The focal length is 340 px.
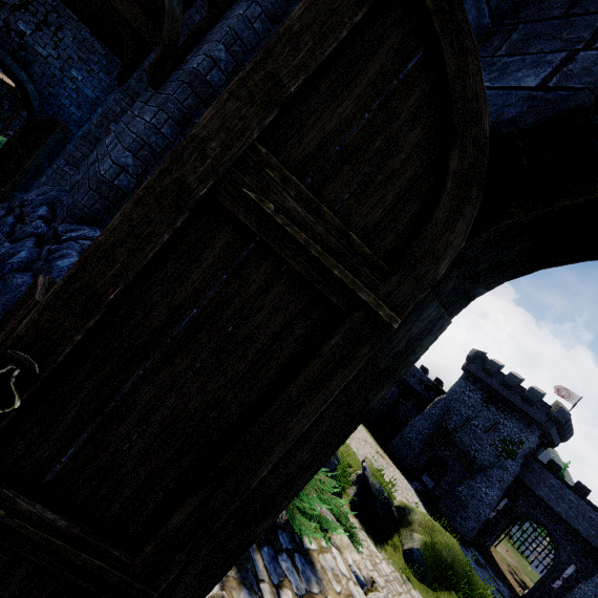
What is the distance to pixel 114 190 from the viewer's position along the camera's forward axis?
3.69 m

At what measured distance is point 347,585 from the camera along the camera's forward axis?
3.38 m

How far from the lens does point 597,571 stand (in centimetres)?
3046

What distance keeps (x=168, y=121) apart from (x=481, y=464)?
147 feet

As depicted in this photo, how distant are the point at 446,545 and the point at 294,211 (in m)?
20.2

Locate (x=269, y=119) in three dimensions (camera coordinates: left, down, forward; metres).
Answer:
(0.08, -0.48, 0.89)

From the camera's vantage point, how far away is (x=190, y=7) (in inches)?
329

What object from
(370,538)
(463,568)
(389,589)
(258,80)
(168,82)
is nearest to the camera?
(258,80)

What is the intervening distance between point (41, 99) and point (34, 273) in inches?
426

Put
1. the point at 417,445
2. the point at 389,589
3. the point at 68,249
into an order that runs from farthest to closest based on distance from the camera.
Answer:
1. the point at 417,445
2. the point at 389,589
3. the point at 68,249

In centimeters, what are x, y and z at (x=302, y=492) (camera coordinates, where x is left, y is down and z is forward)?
(-4, 166, 293)

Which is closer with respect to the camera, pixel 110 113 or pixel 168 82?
pixel 168 82

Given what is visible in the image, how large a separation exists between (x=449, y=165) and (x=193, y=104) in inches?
139

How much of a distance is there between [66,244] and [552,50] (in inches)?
141

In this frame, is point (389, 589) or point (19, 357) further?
point (389, 589)

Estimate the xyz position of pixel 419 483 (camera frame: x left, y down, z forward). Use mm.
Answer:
(-14120, 21357, 38920)

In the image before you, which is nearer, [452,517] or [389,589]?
[389,589]

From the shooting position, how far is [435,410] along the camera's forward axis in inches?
1646

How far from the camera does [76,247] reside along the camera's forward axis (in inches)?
121

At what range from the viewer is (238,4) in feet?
12.5

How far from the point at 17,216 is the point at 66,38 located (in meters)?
9.14

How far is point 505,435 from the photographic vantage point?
121 ft

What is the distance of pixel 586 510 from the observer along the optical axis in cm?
3226
